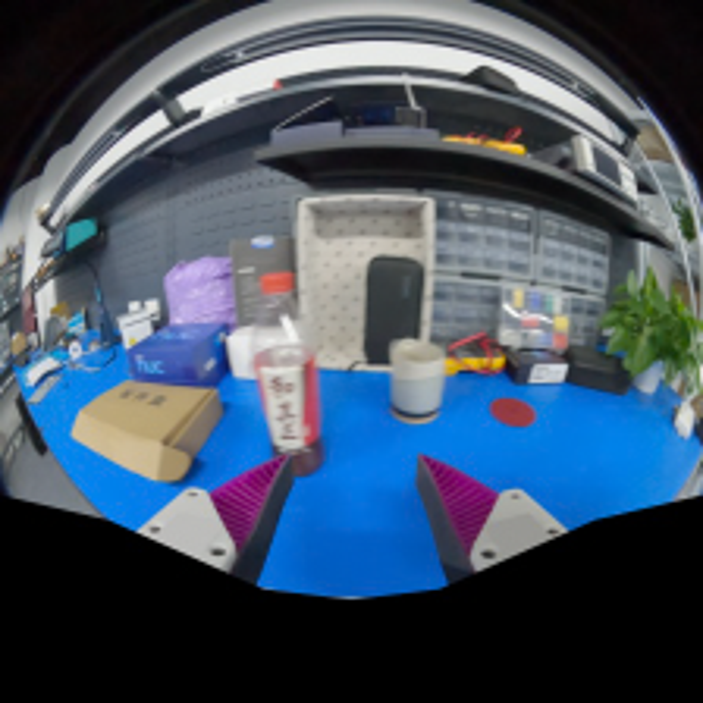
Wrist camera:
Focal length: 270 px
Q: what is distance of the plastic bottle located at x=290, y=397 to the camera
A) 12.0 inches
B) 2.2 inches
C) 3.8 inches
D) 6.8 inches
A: A
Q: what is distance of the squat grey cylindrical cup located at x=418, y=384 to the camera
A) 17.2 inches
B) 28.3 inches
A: A
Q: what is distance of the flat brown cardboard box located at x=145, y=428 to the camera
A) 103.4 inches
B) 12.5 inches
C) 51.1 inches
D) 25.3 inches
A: B
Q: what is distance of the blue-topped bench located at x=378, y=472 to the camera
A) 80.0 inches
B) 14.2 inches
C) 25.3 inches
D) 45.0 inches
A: B
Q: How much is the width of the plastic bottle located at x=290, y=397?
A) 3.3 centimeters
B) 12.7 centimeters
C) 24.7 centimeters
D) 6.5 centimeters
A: D
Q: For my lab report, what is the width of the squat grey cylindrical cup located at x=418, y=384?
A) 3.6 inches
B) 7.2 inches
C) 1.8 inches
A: A
